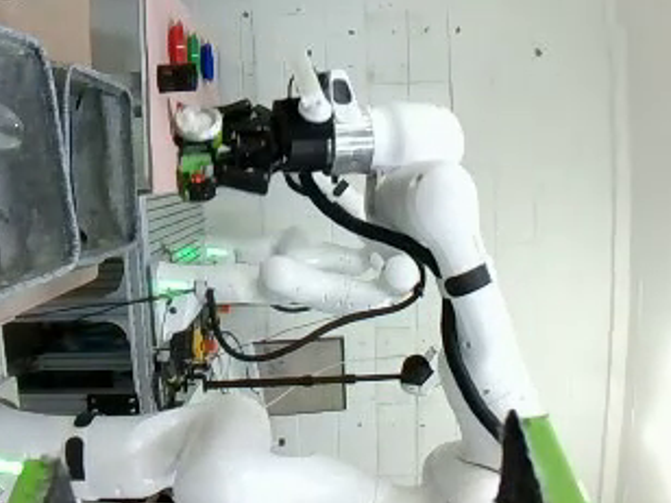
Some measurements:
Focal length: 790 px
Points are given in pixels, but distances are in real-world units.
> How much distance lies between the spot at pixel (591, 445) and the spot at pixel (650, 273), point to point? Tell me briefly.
approx 0.88 m
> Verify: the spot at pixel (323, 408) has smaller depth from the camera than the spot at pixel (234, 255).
No.
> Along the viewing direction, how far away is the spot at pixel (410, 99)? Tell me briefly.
The spot at pixel (410, 99) sits about 3.24 m away.
